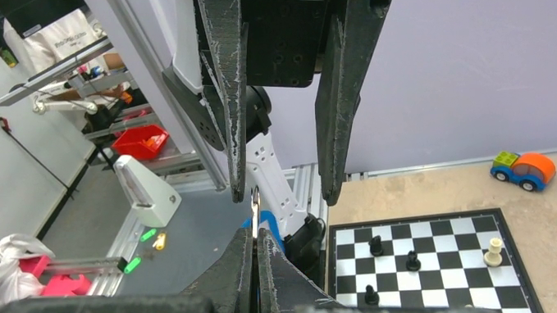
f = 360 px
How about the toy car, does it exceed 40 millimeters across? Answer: yes
